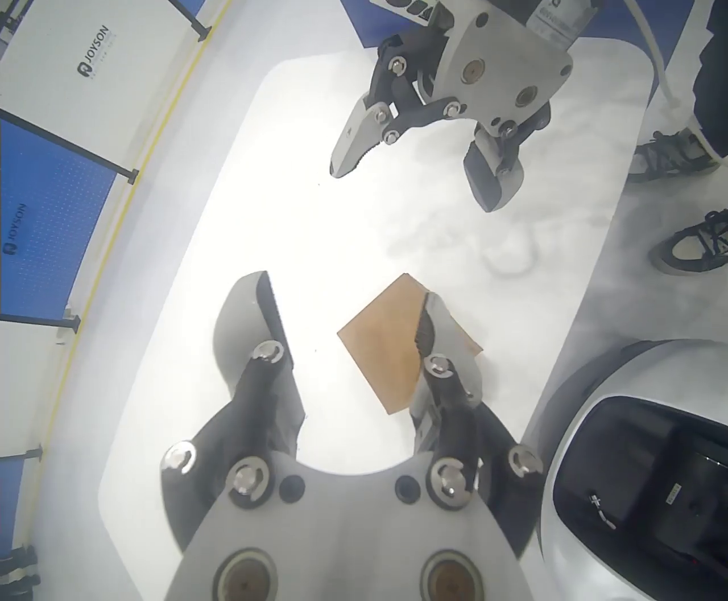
(1) How much distance lies between pixel x=501, y=490 and pixel x=210, y=309, point to point, in cm? Leave out the unit.
Solution: 48.4
(2) In terms of distance from the camera, does pixel x=342, y=241 exceed pixel x=501, y=490? (Y/N)
Solution: Y
(3) How far away does pixel x=210, y=309 sit from the point where this was shot, in cm? Leave out the unit.
Solution: 45.9
(4) which is deeper pixel x=147, y=339 or pixel x=468, y=170
Solution: pixel x=147, y=339
